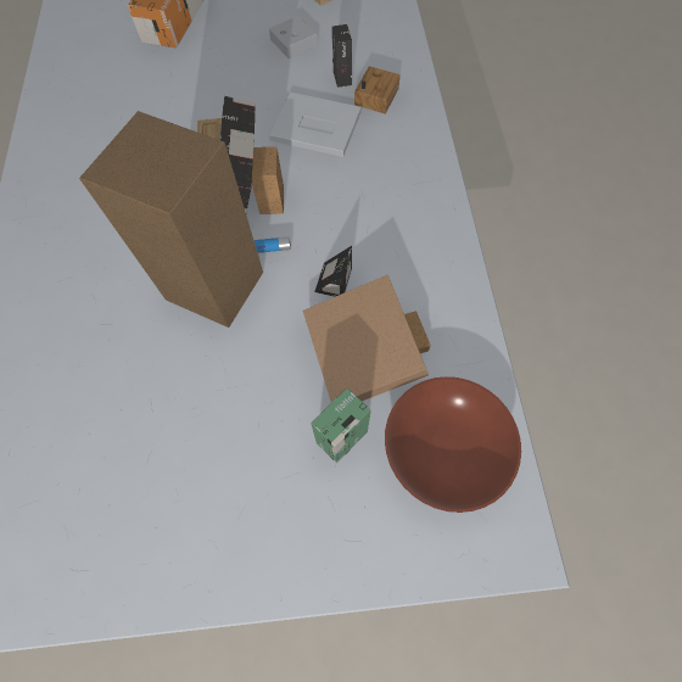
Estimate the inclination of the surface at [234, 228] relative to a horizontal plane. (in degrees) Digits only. 90
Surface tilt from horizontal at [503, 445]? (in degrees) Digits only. 51
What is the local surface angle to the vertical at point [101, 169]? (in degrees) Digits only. 90
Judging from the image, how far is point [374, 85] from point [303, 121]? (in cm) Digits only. 12.8
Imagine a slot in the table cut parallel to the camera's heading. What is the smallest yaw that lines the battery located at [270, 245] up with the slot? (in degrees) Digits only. 85
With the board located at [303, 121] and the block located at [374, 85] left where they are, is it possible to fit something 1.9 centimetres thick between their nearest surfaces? No
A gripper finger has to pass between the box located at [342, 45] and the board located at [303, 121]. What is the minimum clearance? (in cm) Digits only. 4.5
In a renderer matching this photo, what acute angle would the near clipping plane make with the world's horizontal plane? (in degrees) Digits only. 24
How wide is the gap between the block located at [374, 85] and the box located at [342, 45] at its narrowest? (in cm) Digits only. 2.1
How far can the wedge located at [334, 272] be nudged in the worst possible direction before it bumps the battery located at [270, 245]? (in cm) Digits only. 5.1
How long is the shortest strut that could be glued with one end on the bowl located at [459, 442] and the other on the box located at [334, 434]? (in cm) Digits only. 1.9
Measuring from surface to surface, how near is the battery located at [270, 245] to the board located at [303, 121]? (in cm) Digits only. 17.4
